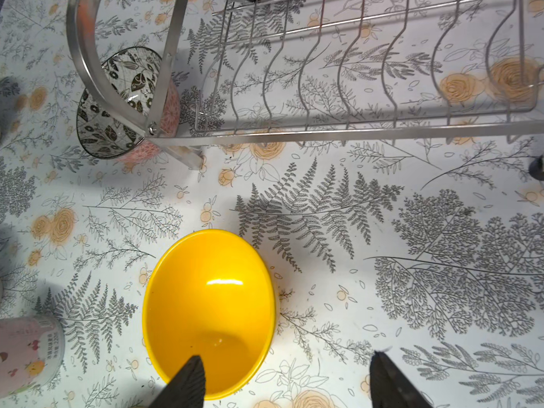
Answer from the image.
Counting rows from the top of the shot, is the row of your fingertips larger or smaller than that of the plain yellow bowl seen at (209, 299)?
larger

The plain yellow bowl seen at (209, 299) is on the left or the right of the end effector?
left

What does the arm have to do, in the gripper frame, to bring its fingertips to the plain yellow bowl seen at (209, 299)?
7.2 cm to the left, then 8.3 cm down, then 12.4 cm forward

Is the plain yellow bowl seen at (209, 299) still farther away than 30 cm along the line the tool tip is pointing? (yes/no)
no

